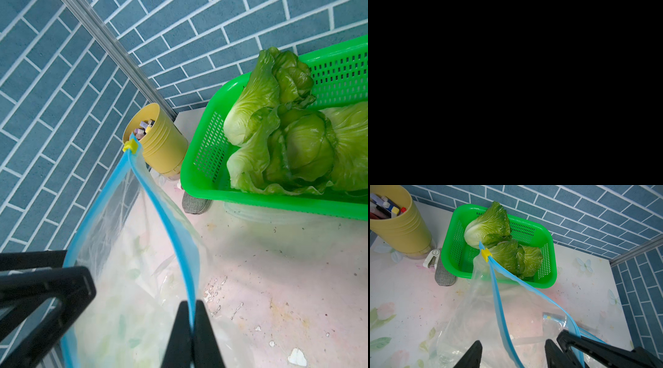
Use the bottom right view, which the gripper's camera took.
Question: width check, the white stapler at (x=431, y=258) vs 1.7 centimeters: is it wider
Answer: yes

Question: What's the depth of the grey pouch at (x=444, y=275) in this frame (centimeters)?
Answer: 32.8 centimeters

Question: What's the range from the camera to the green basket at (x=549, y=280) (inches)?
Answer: 14.4 inches

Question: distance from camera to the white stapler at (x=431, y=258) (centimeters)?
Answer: 34.4 centimeters

